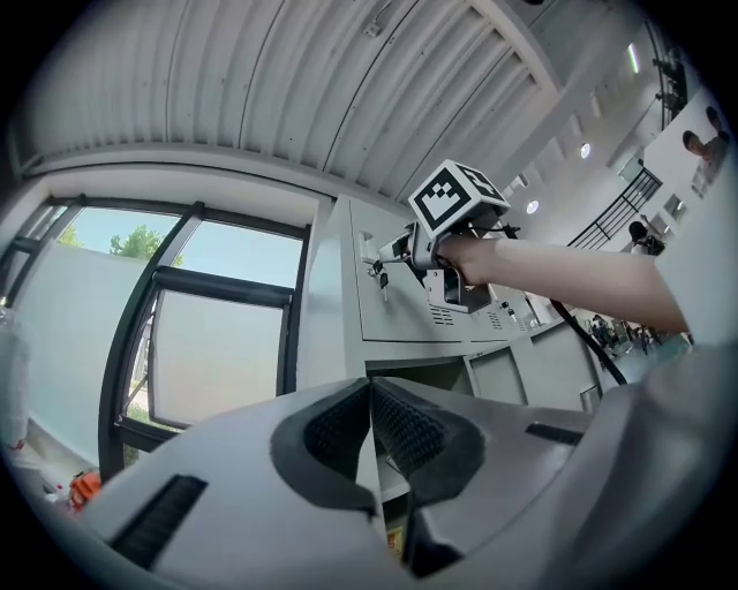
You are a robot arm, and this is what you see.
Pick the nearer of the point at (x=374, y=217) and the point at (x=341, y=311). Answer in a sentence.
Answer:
From the camera's viewpoint, the closer of the point at (x=374, y=217) and the point at (x=341, y=311) is the point at (x=341, y=311).
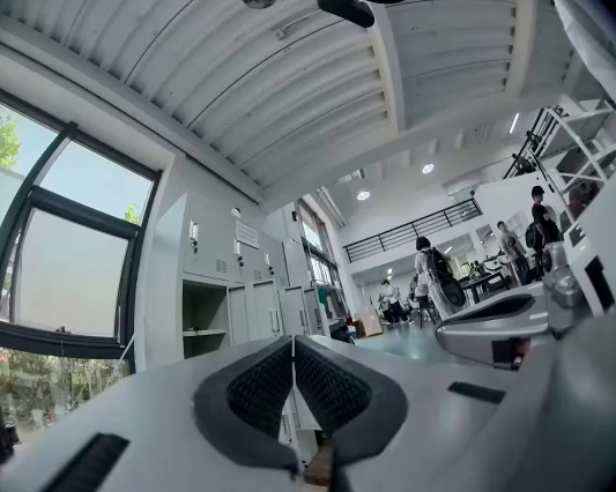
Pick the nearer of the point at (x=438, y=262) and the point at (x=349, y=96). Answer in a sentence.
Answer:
From the camera's viewpoint, the closer of the point at (x=438, y=262) and the point at (x=349, y=96) is the point at (x=349, y=96).
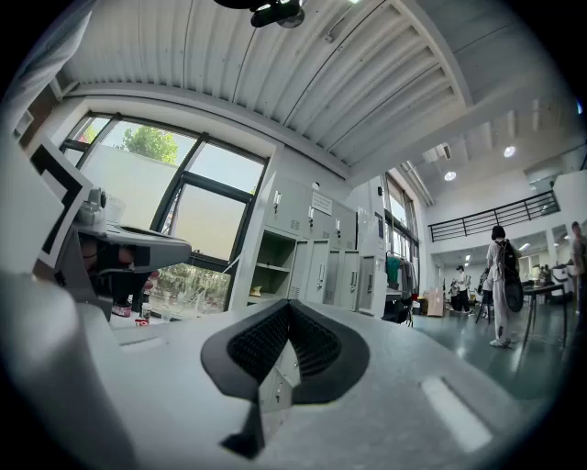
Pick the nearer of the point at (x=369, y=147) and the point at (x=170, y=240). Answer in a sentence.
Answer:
From the camera's viewpoint, the closer of the point at (x=369, y=147) and the point at (x=170, y=240) is the point at (x=170, y=240).
